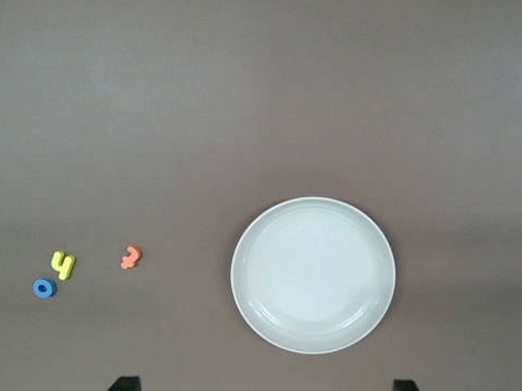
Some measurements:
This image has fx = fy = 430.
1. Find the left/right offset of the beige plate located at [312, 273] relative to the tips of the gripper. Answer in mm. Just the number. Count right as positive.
+31
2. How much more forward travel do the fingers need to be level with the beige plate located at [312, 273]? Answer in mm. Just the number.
369
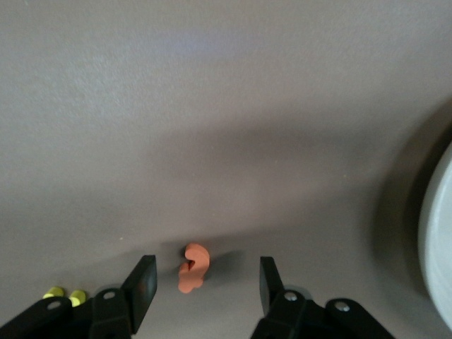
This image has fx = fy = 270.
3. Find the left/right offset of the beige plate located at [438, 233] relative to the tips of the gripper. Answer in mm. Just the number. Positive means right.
+131
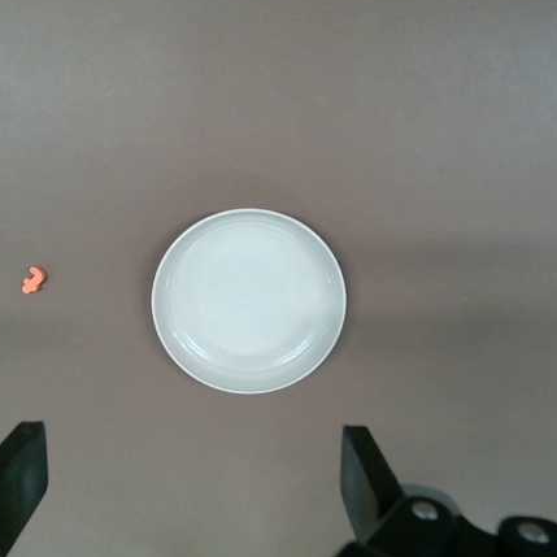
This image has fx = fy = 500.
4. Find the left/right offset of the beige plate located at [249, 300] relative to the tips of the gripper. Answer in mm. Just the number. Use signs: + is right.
+34
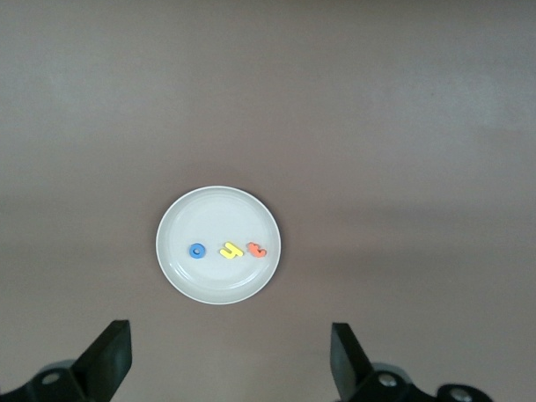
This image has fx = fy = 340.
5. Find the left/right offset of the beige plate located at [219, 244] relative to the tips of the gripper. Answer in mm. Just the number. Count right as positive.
-46
